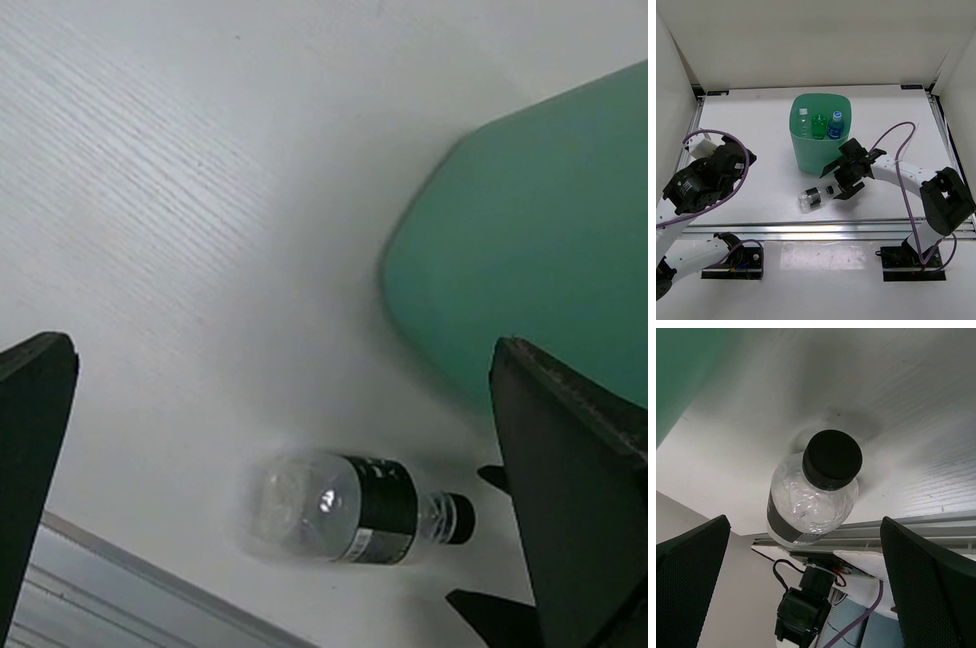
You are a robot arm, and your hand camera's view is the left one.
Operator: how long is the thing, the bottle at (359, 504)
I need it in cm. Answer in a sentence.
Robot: The true length of the bottle at (359, 504), not its pixel size, is 14.9 cm.
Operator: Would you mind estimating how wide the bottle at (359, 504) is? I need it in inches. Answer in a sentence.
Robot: From the image, the width of the bottle at (359, 504) is estimated at 2.4 in.
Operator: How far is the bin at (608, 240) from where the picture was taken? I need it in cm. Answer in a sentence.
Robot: The distance from the camera to the bin at (608, 240) is 31.8 cm.
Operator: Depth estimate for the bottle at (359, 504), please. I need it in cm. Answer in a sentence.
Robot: The bottle at (359, 504) lies at roughly 42.2 cm from the camera.
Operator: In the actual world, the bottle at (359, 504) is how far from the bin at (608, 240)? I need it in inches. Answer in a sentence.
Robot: The Euclidean distance from the bottle at (359, 504) to the bin at (608, 240) measures 8.0 in.
